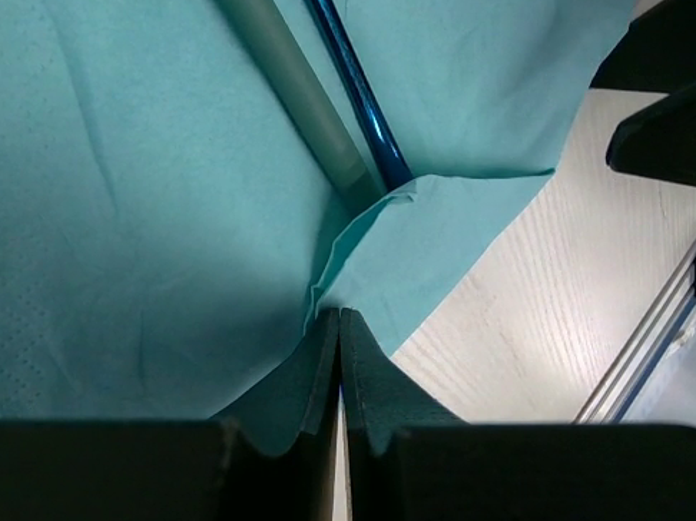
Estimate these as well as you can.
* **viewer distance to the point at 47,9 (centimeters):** 9
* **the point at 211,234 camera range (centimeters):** 12
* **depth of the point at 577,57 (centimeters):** 19
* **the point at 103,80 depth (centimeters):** 10
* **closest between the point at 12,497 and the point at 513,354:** point at 12,497
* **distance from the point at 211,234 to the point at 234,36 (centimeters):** 4
